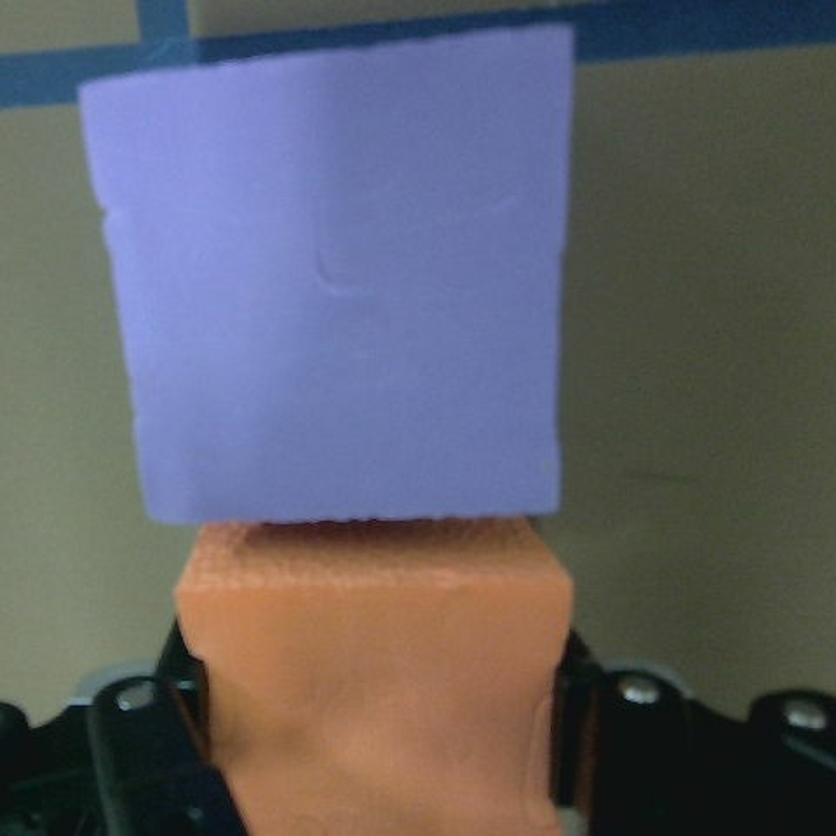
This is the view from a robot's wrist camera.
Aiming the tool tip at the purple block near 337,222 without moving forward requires 0.7cm left and 7.3cm up.
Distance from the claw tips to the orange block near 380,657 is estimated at 3.6cm.
